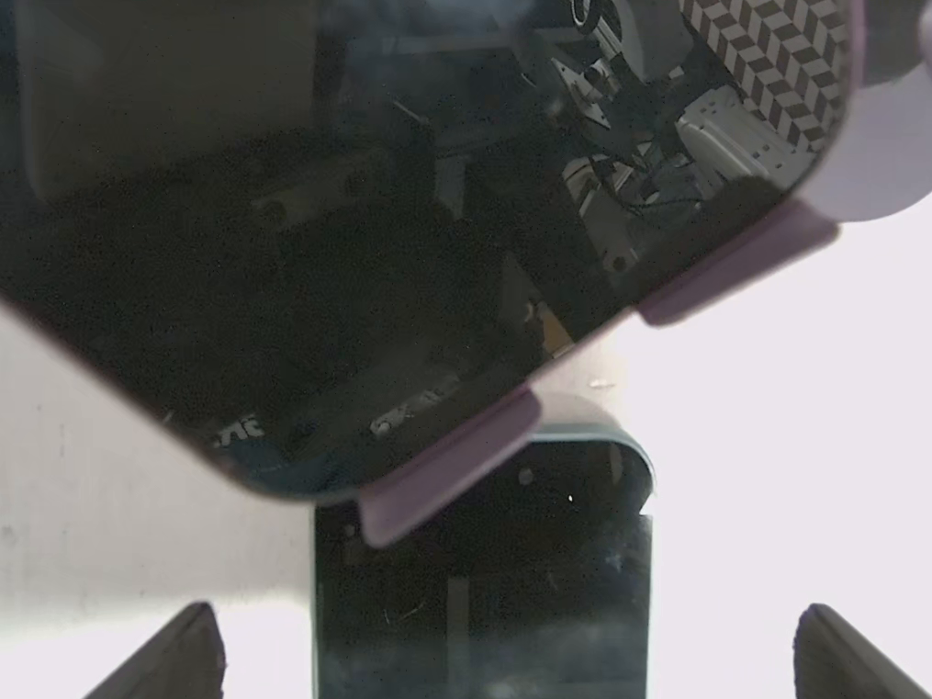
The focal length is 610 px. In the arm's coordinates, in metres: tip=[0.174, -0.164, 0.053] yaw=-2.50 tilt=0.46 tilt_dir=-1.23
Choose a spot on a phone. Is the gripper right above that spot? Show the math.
Phone: pixel (479, 636)
Where the gripper would land: (453, 510)
Offset right in the image ≈ 0.005 m
Offset up in the image ≈ -0.028 m
Image right, in the arm's axes = (cos(yaw), sin(yaw)) = (cos(-2.50), sin(-2.50)) = (-0.801, -0.598)
Image up, in the arm's axes = (-sin(yaw), cos(yaw)) = (0.598, -0.801)
Move = offset right × image right + offset up × image up = 0.005 × (-0.801, -0.598) + (-0.028) × (0.598, -0.801) = (-0.021, 0.019) m
Target = tip + move = (0.174, -0.164) + (-0.021, 0.019) = (0.153, -0.145) m
Length of the move = √((-0.021)² + 0.019²) = 0.028 m
Lined up (within 0.02 m)? 0.028 ≥ 0.02, so no
